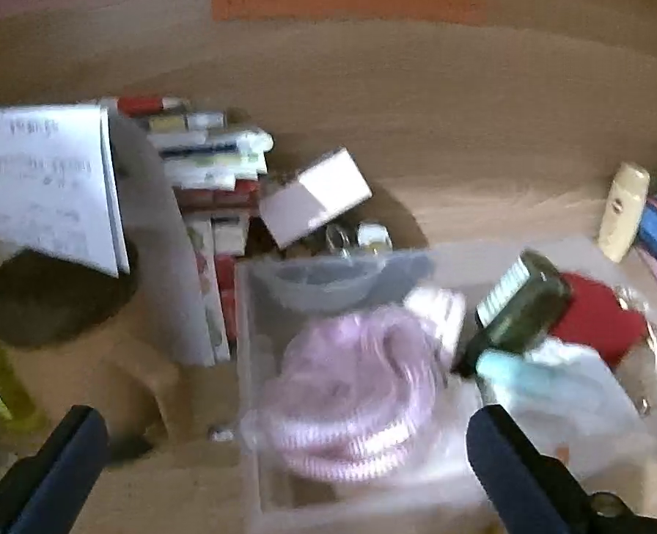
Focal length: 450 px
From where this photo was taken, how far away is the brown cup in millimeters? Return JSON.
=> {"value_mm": 176}
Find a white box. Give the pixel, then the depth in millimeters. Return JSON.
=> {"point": [317, 195], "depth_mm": 290}
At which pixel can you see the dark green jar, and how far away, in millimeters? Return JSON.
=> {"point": [523, 309], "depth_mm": 231}
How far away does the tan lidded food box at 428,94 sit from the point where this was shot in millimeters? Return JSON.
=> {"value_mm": null}
